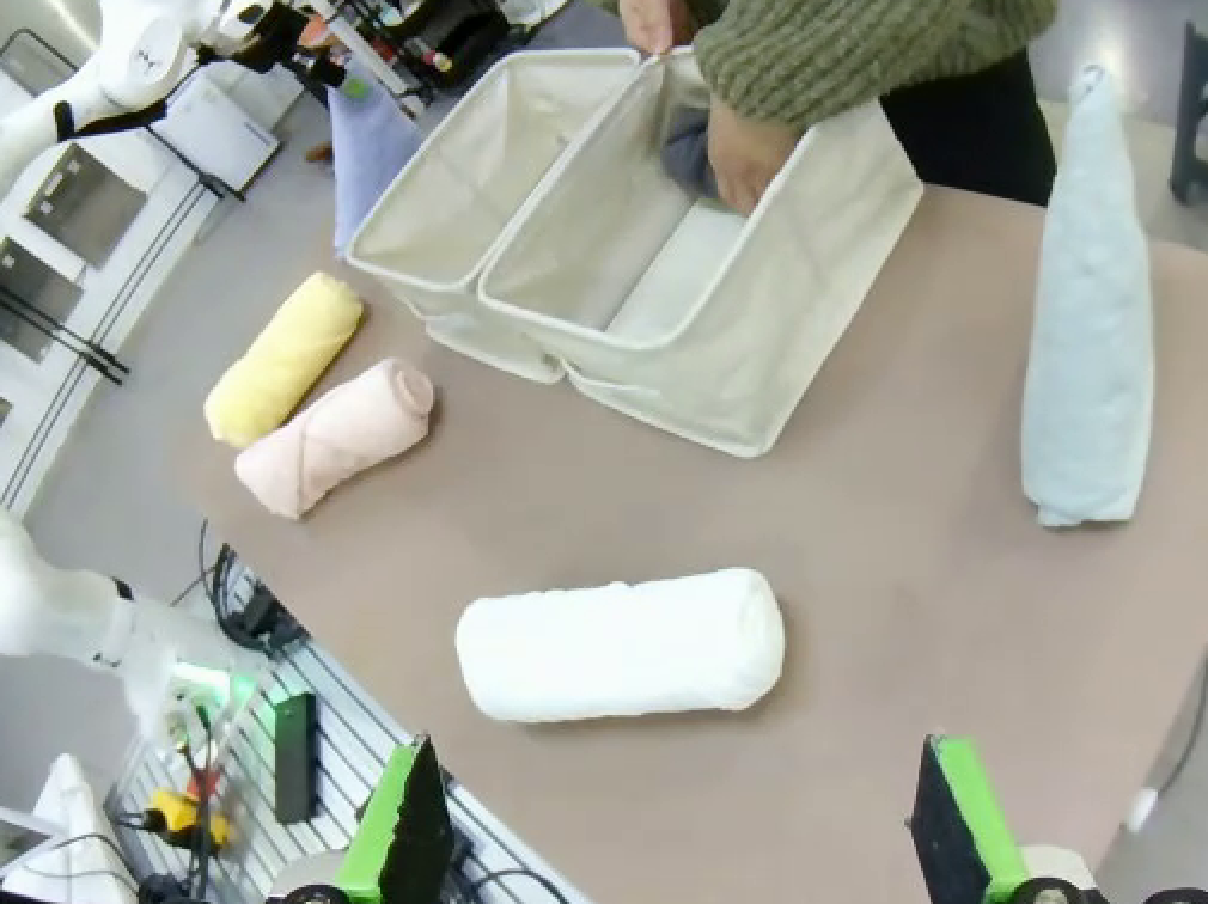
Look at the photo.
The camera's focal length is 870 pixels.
### To swap the places of the yellow roll at column 264, row 386 and the white roll at column 694, row 642, which way in the image must the yellow roll at column 264, row 386 move, right or left?
Right.

### Suppose the yellow roll at column 264, row 386 gets packed so it sits right over the white roll at column 694, row 642. In the photo, does the yellow roll at column 264, row 386 move left or right?
Right.

### Would it be a mistake to say the white roll at column 694, row 642 is farther from the camera than the yellow roll at column 264, row 386?
Yes.

